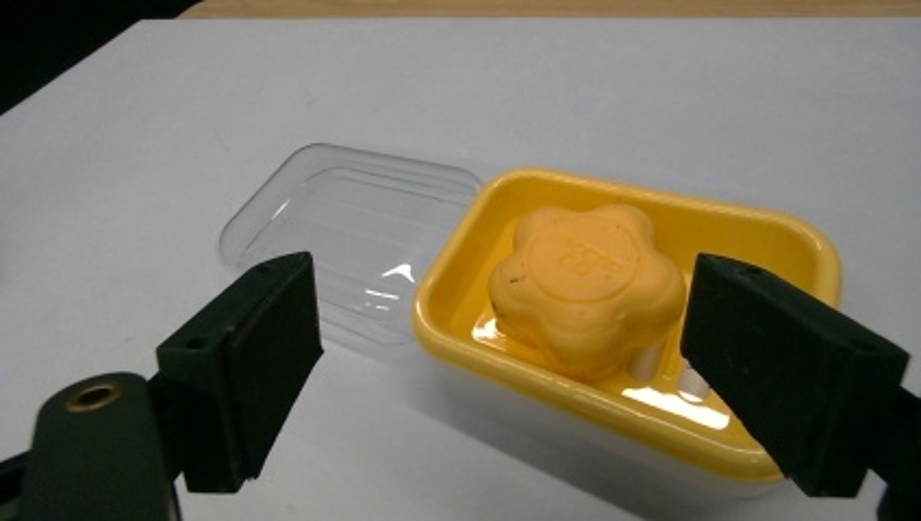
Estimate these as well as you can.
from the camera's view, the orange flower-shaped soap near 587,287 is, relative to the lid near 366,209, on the right.
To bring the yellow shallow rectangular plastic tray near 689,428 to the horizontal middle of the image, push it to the left.
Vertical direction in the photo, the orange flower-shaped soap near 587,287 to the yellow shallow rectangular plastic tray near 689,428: down.
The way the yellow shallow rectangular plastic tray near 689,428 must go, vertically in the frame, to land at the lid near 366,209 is up.
